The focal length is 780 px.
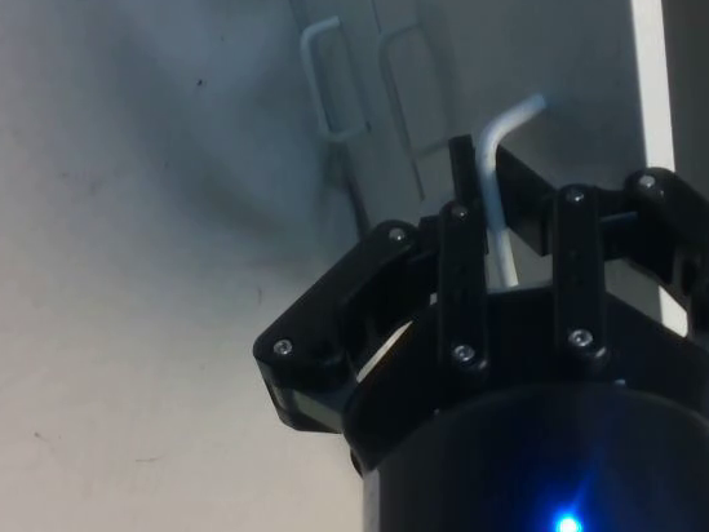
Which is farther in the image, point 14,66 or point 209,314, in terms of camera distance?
point 209,314

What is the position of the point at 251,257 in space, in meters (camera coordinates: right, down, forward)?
(-0.069, -0.006, 0.526)

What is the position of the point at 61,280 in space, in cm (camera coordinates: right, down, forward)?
(-17.2, 0.9, 47.1)

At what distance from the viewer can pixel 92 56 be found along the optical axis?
0.448 m

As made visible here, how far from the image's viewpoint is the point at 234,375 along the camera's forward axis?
54.3 centimetres

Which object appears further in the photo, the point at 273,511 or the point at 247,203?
the point at 273,511

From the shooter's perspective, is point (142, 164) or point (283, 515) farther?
point (283, 515)

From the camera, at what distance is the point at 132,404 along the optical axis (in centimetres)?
51.2

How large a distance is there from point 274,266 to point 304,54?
0.484ft

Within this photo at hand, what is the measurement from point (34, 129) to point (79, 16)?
67 millimetres

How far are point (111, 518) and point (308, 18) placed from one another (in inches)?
13.64

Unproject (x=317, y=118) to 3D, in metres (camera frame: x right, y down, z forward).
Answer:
(-0.024, -0.097, 0.520)

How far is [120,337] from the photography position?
49.7cm

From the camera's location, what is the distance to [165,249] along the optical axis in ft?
1.629

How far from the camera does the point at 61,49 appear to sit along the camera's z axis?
440 millimetres

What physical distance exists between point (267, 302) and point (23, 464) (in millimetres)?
180

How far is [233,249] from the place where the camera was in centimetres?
51.8

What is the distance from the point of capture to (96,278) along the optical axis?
48.0 cm

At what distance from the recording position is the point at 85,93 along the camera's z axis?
45.1 centimetres

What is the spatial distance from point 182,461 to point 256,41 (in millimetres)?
282

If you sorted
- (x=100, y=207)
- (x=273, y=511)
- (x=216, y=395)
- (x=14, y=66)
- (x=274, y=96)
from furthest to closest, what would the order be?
1. (x=273, y=511)
2. (x=216, y=395)
3. (x=274, y=96)
4. (x=100, y=207)
5. (x=14, y=66)

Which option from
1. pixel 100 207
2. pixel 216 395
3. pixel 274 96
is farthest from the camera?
pixel 216 395

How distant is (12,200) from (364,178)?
0.684ft
